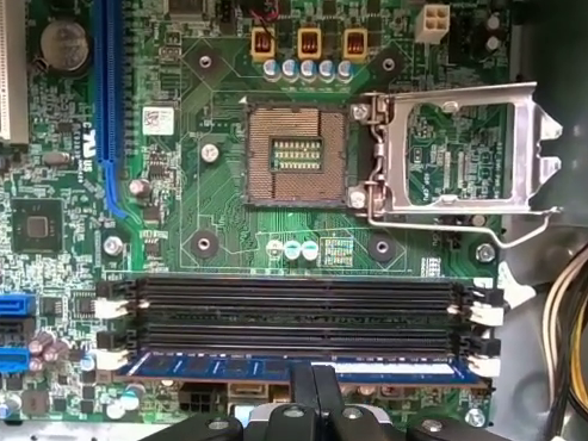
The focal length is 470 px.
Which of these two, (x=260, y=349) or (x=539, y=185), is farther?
(x=260, y=349)

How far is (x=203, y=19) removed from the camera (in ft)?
0.637

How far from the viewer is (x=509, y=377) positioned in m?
0.211

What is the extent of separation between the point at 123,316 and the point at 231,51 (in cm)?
11.6

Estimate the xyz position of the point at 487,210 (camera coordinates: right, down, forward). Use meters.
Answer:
(0.071, -0.004, 0.176)

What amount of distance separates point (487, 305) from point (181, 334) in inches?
4.83

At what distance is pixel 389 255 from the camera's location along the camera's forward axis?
197 mm

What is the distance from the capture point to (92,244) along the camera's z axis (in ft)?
0.644

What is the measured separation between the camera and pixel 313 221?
0.197m

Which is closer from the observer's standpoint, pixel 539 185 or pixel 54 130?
pixel 539 185

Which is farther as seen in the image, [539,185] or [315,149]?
[315,149]

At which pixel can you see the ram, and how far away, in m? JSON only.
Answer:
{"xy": [220, 368], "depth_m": 0.184}

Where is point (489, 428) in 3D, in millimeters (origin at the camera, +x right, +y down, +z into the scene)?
(90, 96, 212)

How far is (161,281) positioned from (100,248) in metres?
0.031

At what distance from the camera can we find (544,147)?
177 mm

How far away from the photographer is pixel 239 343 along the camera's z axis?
7.58 inches

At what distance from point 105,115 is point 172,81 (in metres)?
0.030

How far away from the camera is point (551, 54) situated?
0.600 feet
